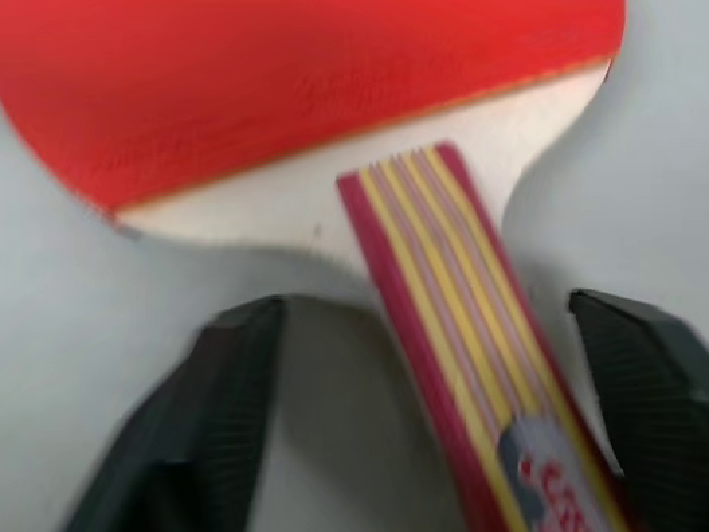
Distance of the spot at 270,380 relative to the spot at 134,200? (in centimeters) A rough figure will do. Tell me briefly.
Looks like 4 cm.
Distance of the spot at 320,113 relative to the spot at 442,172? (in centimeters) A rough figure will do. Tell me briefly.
Looks like 3 cm.
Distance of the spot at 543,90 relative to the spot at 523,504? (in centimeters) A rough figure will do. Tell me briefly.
Looks like 9 cm.
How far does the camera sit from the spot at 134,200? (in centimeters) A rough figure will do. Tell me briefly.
Estimated at 10 cm.
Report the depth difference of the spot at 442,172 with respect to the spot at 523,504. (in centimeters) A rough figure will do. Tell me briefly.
3 cm more distance.
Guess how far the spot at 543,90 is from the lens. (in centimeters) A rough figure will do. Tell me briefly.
About 12 cm from the camera.
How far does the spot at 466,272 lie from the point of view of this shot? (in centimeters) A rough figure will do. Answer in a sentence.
The camera is 9 cm from the spot at 466,272.
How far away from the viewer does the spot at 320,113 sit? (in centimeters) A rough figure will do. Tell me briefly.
Roughly 11 cm from the viewpoint.
